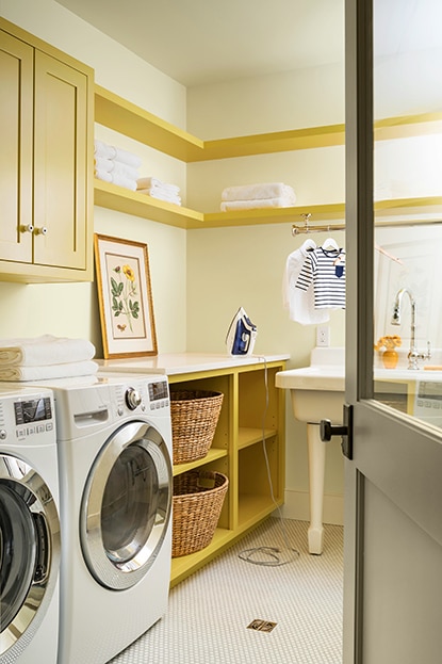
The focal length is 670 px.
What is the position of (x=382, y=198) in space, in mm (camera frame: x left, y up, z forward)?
(-255, 210, 1051)

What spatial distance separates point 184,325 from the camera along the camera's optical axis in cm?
411

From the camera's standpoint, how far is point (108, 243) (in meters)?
3.31

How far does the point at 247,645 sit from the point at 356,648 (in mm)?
1248

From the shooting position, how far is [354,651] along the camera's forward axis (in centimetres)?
118

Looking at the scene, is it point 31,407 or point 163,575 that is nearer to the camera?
point 31,407

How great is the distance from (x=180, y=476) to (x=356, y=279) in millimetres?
2261

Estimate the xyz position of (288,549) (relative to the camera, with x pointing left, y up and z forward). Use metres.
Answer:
(-0.33, -1.07, 3.29)

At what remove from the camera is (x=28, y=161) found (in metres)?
2.34

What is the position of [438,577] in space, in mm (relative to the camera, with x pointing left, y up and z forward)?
(-240, -271, 737)

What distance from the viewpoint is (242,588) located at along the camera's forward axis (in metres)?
2.77

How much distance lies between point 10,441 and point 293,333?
7.84 ft

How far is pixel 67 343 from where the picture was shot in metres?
2.30

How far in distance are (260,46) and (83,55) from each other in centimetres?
93

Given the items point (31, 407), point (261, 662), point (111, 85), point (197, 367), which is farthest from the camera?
point (111, 85)

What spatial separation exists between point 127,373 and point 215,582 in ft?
3.30

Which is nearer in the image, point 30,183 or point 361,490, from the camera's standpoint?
point 361,490

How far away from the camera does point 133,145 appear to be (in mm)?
3553

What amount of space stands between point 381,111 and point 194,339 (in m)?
3.10

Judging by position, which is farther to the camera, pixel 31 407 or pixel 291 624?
pixel 291 624

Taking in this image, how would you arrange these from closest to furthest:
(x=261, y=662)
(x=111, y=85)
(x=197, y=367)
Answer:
(x=261, y=662) → (x=197, y=367) → (x=111, y=85)

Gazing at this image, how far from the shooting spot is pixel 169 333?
3.94 m

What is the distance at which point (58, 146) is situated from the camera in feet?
8.14
